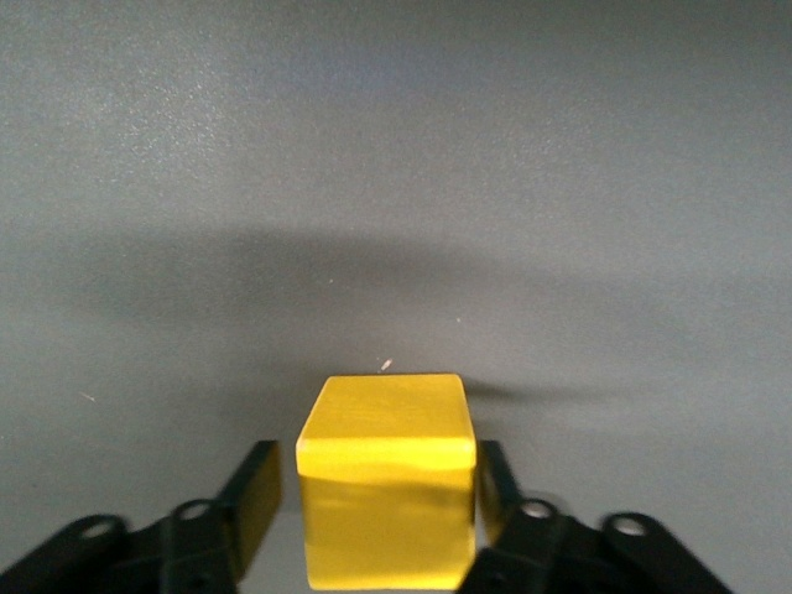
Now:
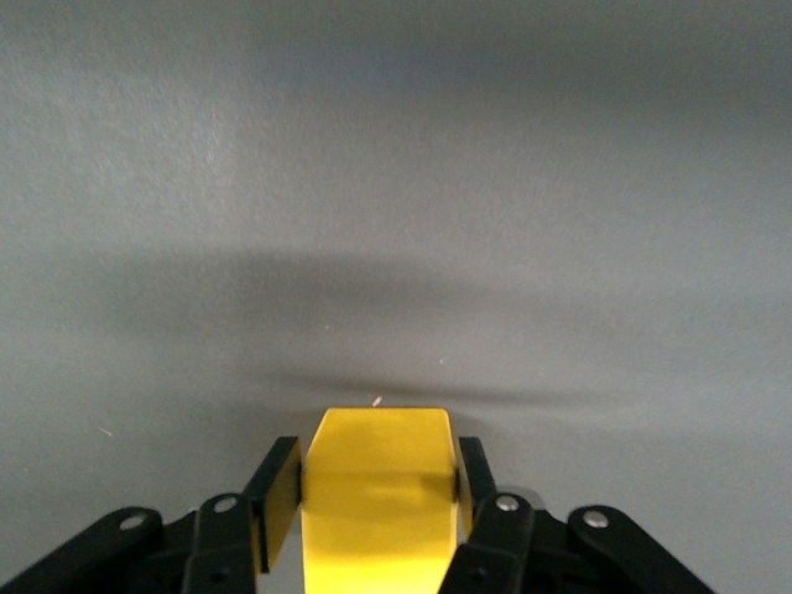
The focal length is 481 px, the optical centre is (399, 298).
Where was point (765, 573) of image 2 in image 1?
out of view
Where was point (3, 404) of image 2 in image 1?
out of view
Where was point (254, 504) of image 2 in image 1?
on the gripper
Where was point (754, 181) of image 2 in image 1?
out of view
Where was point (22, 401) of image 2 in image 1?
out of view
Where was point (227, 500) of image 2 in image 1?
on the gripper
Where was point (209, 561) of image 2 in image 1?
on the gripper
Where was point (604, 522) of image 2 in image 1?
on the gripper
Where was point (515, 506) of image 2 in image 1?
on the gripper
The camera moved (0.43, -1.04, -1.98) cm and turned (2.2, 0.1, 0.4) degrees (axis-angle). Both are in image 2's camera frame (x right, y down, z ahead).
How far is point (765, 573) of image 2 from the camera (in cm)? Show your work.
In image 1: out of view, so can't triangulate
Depth by eye: about 20.9 cm
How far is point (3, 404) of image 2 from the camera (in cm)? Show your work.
In image 1: out of view, so can't triangulate
Depth by eye: about 19.9 cm
